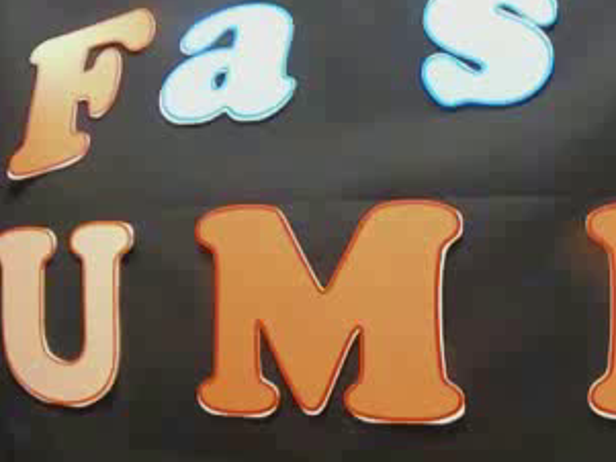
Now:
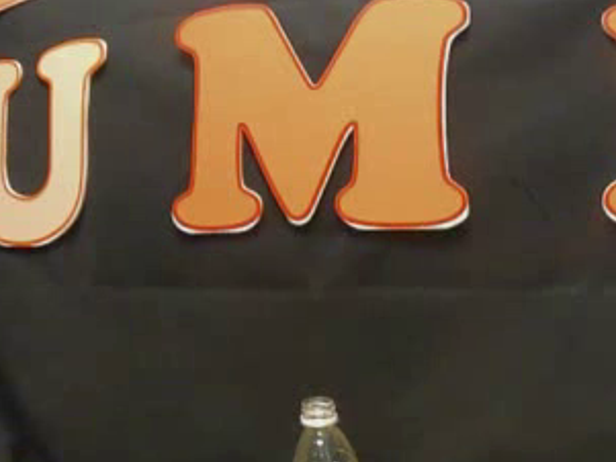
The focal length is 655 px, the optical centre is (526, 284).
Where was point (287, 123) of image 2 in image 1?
[299, 323]
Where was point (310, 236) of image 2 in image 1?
[322, 424]
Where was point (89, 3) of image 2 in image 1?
[114, 180]
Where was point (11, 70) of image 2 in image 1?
[45, 239]
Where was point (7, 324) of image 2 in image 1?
out of view
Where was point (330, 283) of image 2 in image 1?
[343, 461]
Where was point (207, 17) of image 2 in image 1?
[224, 214]
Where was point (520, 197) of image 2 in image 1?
[512, 389]
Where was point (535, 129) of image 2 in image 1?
[524, 329]
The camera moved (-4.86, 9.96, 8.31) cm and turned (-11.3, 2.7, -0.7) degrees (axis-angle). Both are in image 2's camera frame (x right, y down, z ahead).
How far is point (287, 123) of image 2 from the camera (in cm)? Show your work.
Match in image 1: (299, 323)
Lens distortion: too large to triangulate
Depth by eye: about 69.7 cm
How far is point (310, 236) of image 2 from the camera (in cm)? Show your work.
Match in image 1: (322, 424)
Lens distortion: too large to triangulate
Depth by eye: about 71.5 cm
